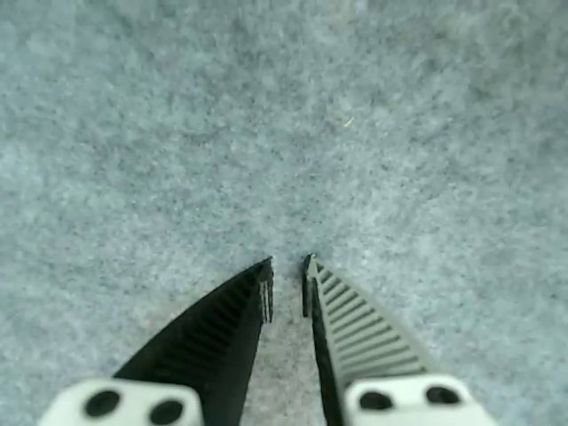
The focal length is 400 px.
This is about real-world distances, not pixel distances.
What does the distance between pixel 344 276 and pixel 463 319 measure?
40 millimetres

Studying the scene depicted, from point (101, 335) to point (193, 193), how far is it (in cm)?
5.7

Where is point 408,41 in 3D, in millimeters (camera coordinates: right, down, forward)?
(32, -42, 100)

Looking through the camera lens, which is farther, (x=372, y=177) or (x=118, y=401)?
(x=372, y=177)

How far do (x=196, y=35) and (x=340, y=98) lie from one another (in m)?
0.040

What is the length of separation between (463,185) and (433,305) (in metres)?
0.038

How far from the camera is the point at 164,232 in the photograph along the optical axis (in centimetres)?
11.7

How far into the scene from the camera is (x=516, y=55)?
0.331 feet

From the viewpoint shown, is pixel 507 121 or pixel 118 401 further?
pixel 507 121

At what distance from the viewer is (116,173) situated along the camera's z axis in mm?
112

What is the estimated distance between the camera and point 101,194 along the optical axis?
0.114 m

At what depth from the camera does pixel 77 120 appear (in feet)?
0.352

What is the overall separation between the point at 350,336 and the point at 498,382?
78mm

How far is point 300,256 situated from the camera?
0.390 ft

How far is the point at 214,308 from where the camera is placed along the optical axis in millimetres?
104

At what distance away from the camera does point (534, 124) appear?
4.17 inches

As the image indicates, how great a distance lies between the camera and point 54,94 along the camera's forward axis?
0.105 m

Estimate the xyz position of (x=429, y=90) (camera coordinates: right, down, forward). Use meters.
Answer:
(0.038, -0.031, 0.104)

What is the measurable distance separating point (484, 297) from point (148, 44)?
11.9 cm

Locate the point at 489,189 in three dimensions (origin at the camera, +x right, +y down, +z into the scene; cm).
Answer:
(5.8, -0.6, 11.2)
